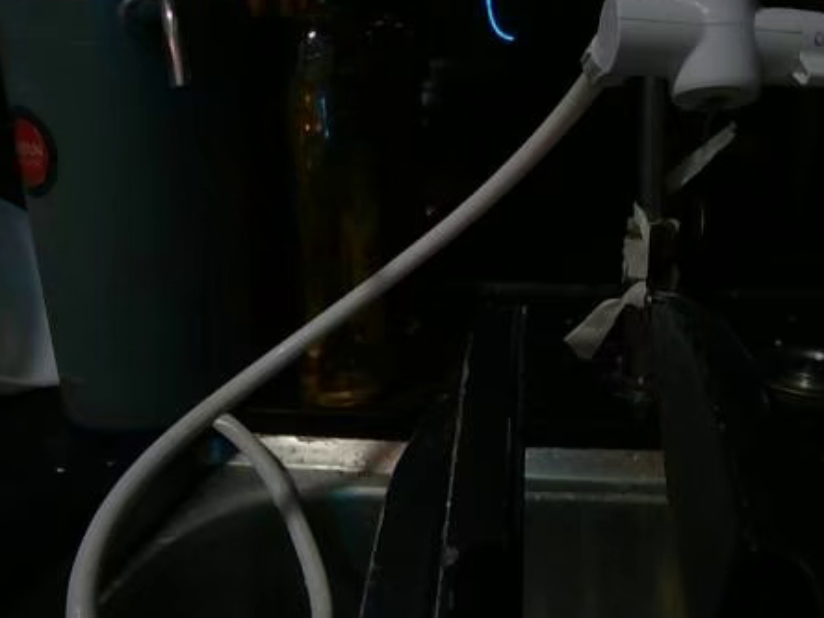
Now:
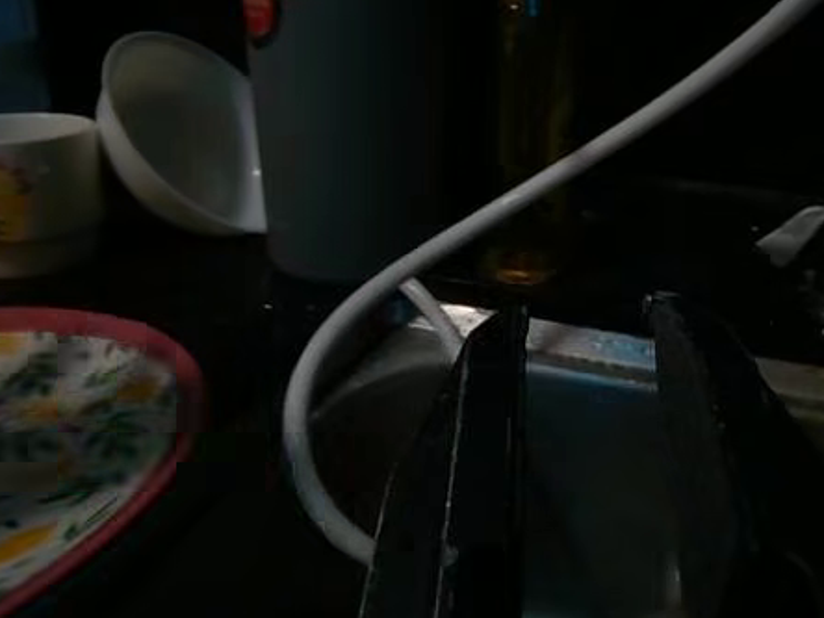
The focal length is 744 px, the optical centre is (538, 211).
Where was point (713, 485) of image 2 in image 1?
on the gripper
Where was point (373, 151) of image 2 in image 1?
[171, 290]
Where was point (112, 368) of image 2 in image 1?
out of view
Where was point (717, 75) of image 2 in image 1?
[494, 194]
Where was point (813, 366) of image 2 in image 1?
[626, 451]
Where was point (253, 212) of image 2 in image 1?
[45, 365]
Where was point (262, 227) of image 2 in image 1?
[55, 379]
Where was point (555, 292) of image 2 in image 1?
[377, 409]
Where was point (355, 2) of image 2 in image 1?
[138, 146]
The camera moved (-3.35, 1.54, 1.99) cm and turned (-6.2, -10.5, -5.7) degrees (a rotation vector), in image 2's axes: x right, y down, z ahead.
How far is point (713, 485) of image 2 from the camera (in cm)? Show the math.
Match in image 1: it moves with the camera, so can't triangulate
Depth ≈ 7.4 cm
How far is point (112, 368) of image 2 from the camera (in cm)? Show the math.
Match in image 1: out of view, so can't triangulate
Depth ≈ 30.9 cm
